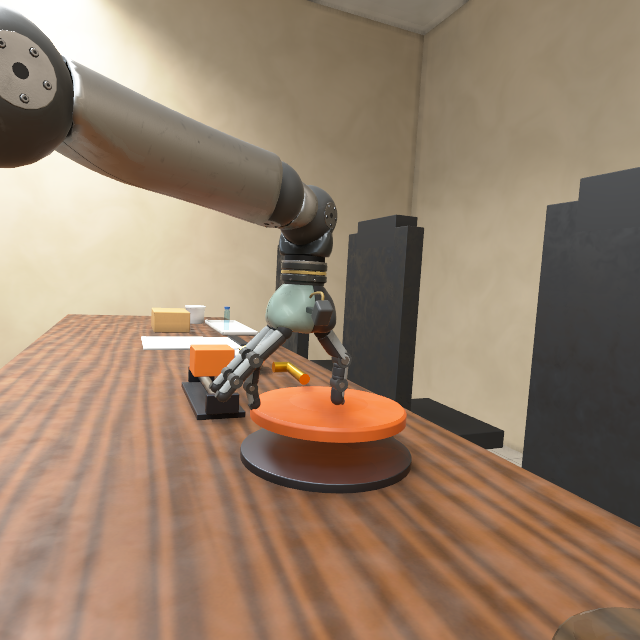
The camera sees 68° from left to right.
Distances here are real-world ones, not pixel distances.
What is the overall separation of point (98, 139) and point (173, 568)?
367 mm

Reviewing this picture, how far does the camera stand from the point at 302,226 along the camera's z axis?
0.564 metres

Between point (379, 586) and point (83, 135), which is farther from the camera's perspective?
point (379, 586)

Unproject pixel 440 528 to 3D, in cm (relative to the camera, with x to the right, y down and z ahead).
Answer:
(13.4, 23.2, 52.4)

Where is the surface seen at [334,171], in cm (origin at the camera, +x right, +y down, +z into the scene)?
(11.7, -119.7, 378.7)

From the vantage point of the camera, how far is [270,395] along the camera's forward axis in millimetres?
741

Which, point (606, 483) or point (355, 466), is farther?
point (606, 483)

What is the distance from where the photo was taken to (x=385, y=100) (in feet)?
12.774

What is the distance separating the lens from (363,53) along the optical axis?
3778 mm

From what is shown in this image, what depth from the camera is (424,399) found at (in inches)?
77.43

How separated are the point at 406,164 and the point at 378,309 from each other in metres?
2.859

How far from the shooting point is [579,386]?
33.79 inches

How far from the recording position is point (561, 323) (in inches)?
35.28

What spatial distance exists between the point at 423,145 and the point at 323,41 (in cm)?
113.2

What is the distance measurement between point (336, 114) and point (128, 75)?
5.036 feet

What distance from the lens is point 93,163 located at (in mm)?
360

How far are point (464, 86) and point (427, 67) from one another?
0.601 m

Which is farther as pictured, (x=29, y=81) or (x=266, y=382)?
(x=266, y=382)

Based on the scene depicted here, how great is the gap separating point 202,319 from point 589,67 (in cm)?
247.4

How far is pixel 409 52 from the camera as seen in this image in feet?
12.900

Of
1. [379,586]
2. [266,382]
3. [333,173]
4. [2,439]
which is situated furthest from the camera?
[333,173]

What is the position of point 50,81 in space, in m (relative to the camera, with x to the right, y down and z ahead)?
(-0.166, -0.147, 0.289)

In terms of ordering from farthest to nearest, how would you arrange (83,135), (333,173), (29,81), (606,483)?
(333,173) > (606,483) > (83,135) > (29,81)
